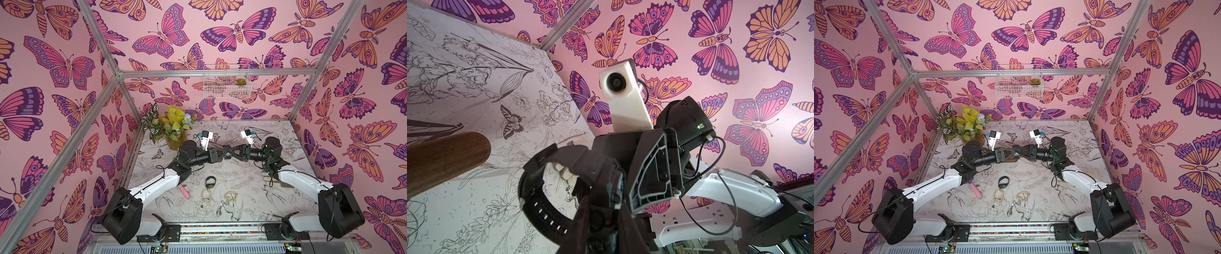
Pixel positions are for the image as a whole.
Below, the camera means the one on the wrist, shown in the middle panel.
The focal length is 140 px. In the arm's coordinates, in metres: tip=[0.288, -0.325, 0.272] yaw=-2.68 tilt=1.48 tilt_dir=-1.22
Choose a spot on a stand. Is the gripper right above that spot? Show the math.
Stand: at (446, 158)
Where the gripper would land: (550, 228)
Error right in the image ≈ -0.092 m
Error up in the image ≈ 0.073 m
Image right, in the arm's axes = (cos(yaw), sin(yaw)) = (cos(-2.68), sin(-2.68)) = (-0.895, -0.445)
Image up, in the arm's axes = (-sin(yaw), cos(yaw)) = (0.445, -0.895)
Move = error right × image right + error up × image up = -0.092 × (-0.895, -0.445) + 0.073 × (0.445, -0.895) = (0.115, -0.024) m
Goal = tip + move = (0.288, -0.325) + (0.115, -0.024) = (0.403, -0.349) m
Length of the move = √(0.115² + (-0.024)²) = 0.117 m
Lined up (within 0.02 m)? 0.117 ≥ 0.02, so no
